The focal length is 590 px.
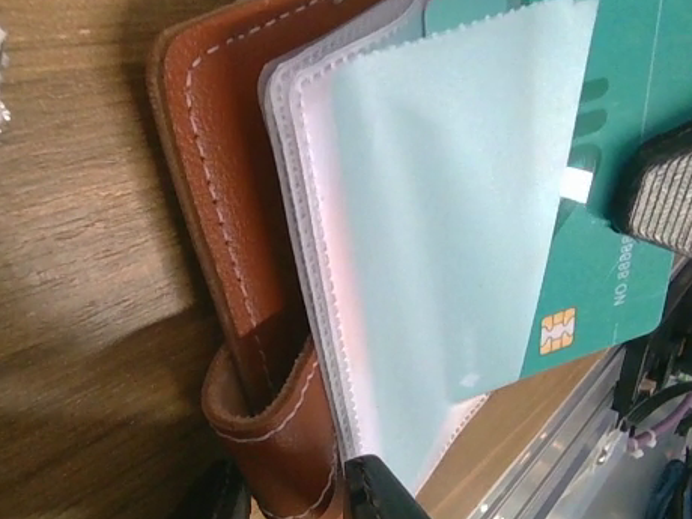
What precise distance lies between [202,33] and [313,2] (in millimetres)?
17

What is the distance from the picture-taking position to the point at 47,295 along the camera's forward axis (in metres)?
0.063

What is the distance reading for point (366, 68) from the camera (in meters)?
0.073

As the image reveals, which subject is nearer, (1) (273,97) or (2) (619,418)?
(1) (273,97)

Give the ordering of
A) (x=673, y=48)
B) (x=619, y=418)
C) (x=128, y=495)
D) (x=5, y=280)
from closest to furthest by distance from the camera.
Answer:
(x=5, y=280) < (x=128, y=495) < (x=673, y=48) < (x=619, y=418)

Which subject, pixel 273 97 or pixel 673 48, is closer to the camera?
pixel 273 97

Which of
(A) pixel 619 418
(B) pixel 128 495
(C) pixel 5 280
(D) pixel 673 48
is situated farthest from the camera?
(A) pixel 619 418

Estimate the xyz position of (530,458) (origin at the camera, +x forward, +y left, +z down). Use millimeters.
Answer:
(249, -76, 83)

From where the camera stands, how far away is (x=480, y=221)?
0.101m

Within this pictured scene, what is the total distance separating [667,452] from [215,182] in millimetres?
766

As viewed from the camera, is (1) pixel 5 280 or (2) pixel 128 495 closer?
(1) pixel 5 280

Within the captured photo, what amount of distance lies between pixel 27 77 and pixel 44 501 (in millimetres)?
50

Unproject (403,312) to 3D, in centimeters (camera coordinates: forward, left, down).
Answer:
(9.3, -0.9, 0.8)

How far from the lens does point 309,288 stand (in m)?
0.077

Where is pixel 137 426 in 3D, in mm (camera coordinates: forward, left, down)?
(78, 29, 23)

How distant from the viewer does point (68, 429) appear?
69 millimetres

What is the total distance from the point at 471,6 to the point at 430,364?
58 millimetres

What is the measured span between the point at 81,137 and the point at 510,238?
0.075 metres

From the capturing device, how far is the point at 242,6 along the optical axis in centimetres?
6.8

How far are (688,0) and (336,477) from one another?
0.329 ft

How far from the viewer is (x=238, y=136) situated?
0.228 feet

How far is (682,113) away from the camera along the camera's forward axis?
0.117m

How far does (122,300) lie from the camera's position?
0.071 m
